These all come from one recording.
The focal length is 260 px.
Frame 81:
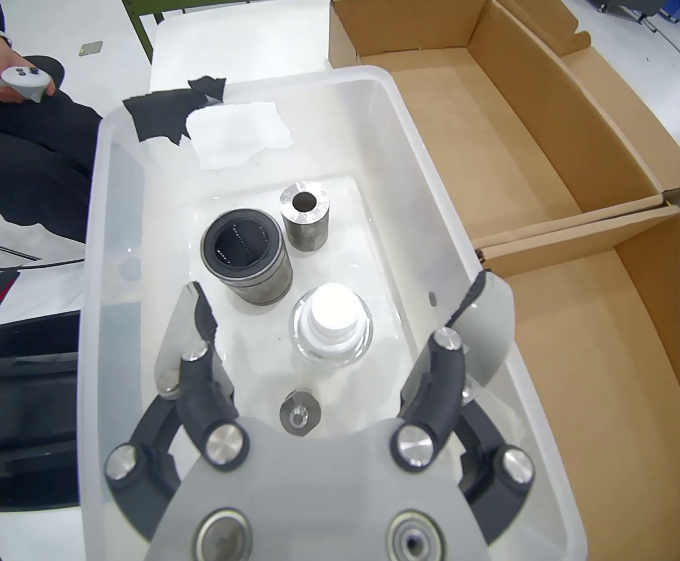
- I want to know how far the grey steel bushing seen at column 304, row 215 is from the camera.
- The grey steel bushing seen at column 304, row 215 sits about 7.4 inches away.
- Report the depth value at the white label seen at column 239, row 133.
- It's roughly 7.6 inches from the lens.
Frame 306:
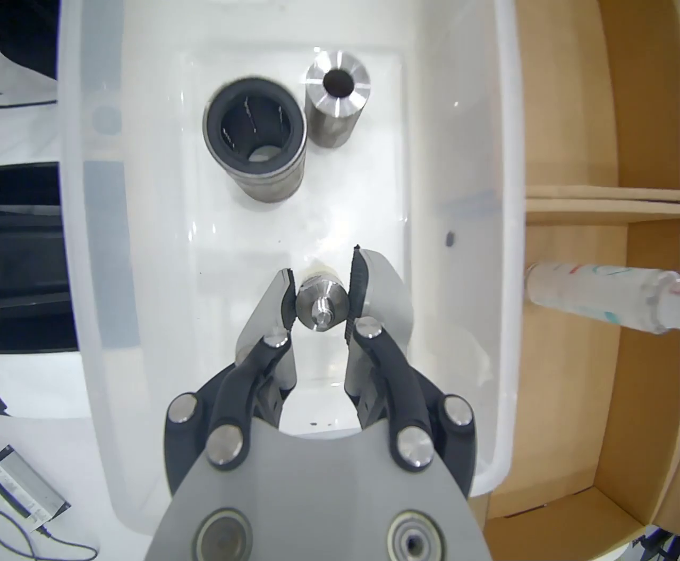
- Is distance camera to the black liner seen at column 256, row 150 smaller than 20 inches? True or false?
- true
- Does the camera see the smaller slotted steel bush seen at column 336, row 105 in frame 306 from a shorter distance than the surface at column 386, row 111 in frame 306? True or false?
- true
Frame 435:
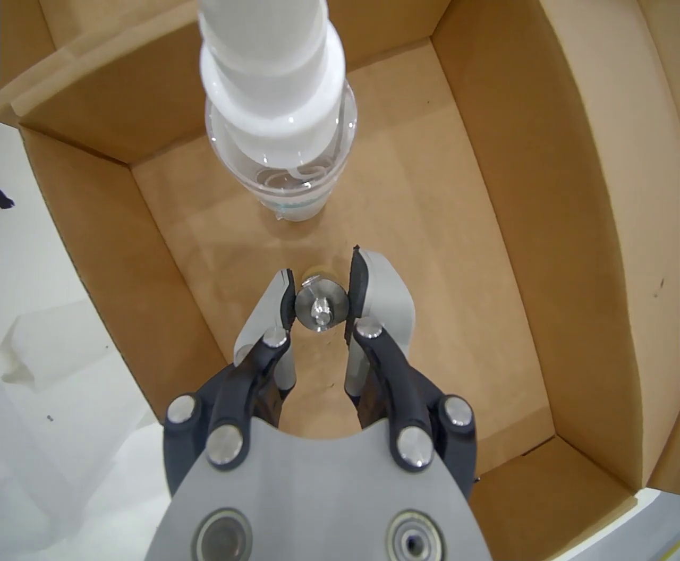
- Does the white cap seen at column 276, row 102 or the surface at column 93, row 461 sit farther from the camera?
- Probably the surface at column 93, row 461.
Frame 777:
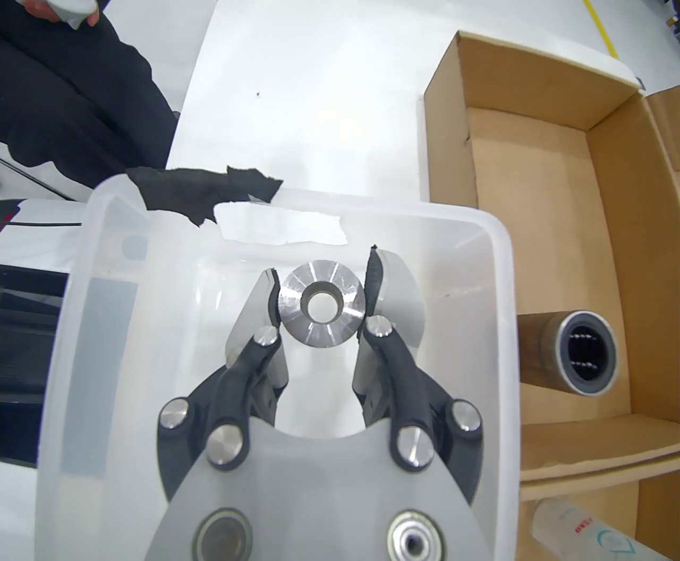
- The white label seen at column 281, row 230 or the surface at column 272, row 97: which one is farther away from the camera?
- The surface at column 272, row 97 is further away.
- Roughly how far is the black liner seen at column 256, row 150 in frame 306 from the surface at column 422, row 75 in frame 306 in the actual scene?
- Close to 5.3 inches.
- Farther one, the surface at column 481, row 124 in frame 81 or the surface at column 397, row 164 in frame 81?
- The surface at column 481, row 124 in frame 81 is further away.
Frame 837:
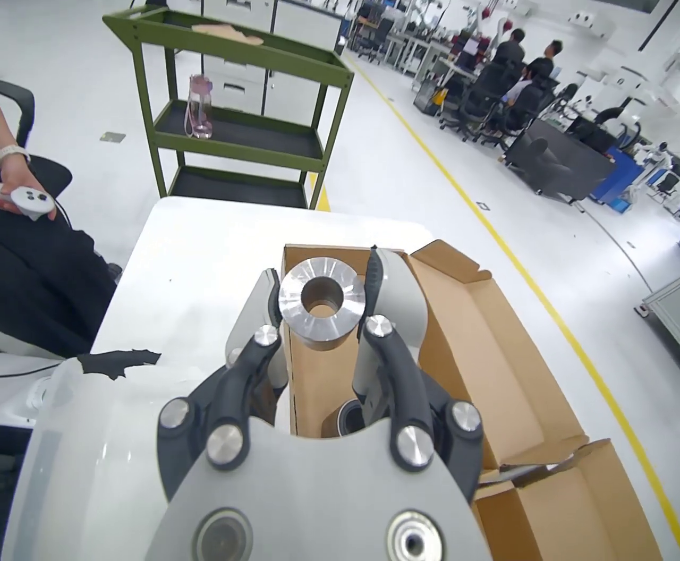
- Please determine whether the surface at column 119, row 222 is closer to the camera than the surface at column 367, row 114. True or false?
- true
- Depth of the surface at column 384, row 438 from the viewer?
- Roughly 2.4 inches from the viewpoint.
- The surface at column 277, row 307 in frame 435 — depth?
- 4.1 inches, roughly.
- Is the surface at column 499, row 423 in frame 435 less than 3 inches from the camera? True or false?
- false
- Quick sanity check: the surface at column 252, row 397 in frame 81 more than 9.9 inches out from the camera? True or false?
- false
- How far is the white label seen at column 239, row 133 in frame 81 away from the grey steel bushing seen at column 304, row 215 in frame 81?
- Close to 3.3 inches.
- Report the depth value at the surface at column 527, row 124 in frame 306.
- Its depth is about 8.2 inches.
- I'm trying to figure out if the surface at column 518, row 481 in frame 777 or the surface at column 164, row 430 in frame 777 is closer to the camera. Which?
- The surface at column 164, row 430 in frame 777, it seems.
